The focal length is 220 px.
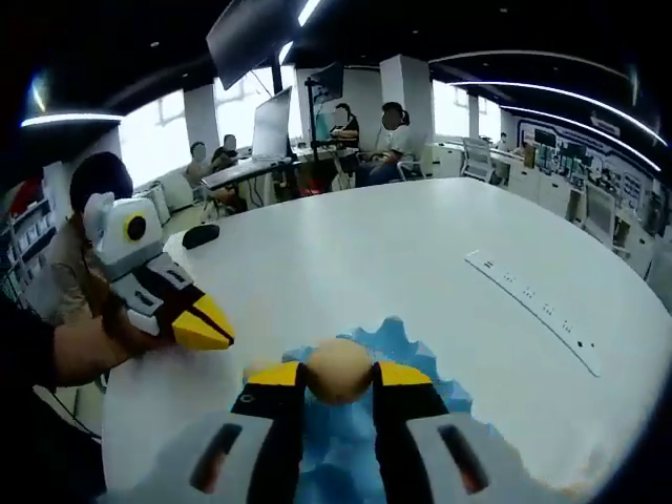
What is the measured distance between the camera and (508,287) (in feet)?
0.806

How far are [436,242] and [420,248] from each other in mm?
42

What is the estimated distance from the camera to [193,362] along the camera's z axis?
7.36 inches

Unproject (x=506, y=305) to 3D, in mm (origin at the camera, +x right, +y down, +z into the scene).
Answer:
(215, 57, 221)

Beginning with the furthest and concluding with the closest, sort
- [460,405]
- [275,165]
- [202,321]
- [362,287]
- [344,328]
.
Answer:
[275,165] > [362,287] > [344,328] > [202,321] > [460,405]

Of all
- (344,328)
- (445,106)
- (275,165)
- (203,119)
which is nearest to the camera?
(344,328)

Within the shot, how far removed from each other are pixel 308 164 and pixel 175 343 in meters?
1.923

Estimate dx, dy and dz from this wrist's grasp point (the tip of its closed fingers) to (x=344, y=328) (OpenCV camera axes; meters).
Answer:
(-0.006, 0.016, 0.099)

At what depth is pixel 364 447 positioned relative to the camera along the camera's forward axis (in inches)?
3.95

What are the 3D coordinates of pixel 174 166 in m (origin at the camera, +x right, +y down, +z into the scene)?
(-3.179, -1.820, 3.102)

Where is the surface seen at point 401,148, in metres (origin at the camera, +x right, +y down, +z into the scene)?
(0.559, -1.009, 1.754)

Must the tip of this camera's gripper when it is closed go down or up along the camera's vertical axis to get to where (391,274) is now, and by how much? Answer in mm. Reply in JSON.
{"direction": "up", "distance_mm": 36}

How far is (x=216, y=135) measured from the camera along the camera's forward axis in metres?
3.208

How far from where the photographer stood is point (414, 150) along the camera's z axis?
181.1 cm

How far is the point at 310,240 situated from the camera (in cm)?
40.1

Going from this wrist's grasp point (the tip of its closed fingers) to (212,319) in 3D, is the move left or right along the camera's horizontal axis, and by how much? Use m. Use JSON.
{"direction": "left", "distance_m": 0.111}

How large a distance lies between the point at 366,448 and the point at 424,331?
0.140 metres

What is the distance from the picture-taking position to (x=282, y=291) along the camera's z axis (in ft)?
0.937

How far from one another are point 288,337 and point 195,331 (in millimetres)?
105

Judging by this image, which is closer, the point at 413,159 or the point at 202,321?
the point at 202,321

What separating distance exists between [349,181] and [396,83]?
273.8cm

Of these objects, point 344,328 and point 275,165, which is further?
point 275,165

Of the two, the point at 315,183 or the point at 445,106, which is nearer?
the point at 315,183

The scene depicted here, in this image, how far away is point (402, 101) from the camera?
307.3 cm

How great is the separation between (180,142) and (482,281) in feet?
15.661

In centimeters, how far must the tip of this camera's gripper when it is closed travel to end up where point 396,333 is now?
6.9

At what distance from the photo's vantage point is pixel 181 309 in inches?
5.58
